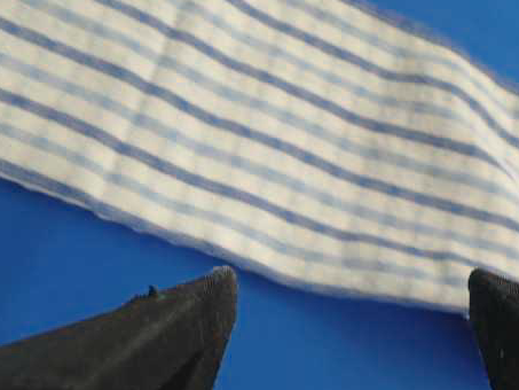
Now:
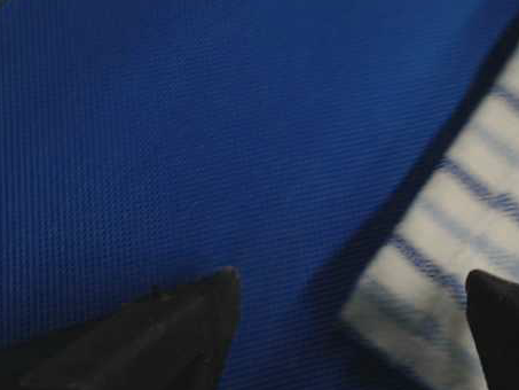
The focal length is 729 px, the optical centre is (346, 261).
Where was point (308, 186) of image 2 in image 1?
out of view
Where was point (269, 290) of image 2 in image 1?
out of view
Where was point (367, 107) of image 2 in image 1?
out of view
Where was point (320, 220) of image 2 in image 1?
out of view
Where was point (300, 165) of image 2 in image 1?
out of view
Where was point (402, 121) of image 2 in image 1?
out of view
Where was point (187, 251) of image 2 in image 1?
out of view
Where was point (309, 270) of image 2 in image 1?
out of view
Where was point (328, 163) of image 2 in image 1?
out of view
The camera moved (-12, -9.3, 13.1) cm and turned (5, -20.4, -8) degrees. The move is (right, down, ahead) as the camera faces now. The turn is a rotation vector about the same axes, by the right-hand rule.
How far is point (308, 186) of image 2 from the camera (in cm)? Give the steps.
In image 1: out of view, so can't triangulate
Depth ≈ 19.3 cm
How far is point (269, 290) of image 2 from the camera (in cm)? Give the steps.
In image 1: out of view, so can't triangulate
Depth ≈ 18.1 cm
